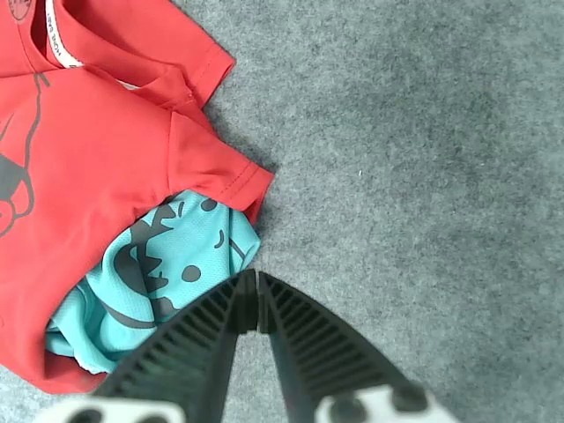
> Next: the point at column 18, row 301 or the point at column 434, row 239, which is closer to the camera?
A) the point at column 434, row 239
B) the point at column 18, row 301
B) the point at column 18, row 301
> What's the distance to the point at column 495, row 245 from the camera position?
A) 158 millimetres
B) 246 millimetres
B) 246 millimetres
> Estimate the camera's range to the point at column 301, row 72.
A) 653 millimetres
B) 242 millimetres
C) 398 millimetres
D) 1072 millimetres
B) 242 millimetres
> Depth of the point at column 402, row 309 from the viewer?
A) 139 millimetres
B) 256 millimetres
B) 256 millimetres
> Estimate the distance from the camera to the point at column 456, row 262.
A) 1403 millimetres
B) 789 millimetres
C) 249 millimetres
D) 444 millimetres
C) 249 millimetres
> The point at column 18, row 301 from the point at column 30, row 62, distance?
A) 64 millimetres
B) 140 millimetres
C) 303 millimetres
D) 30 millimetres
B) 140 millimetres
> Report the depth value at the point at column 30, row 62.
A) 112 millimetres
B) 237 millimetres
B) 237 millimetres
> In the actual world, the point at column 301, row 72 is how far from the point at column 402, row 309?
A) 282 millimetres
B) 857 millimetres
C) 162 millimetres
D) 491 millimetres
C) 162 millimetres
